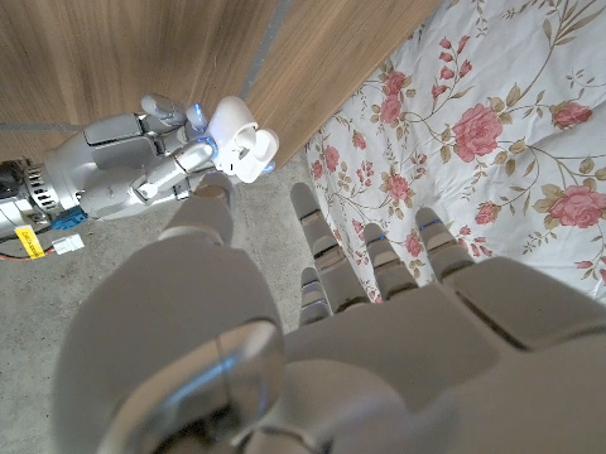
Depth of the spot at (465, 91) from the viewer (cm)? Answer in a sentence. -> Seen from the camera, the spot at (465, 91) lies at a depth of 47.1 centimetres.
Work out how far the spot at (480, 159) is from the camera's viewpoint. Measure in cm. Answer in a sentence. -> In this image, the depth of the spot at (480, 159) is roughly 47.4 centimetres.
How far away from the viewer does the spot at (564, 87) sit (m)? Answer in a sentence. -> The spot at (564, 87) lies at roughly 0.368 metres from the camera.
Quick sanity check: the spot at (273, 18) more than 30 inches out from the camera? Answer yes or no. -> no
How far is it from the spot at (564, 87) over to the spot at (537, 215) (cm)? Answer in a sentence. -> The spot at (537, 215) lies at a distance from the spot at (564, 87) of about 16.3 centimetres.
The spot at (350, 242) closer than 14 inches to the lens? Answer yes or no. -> no
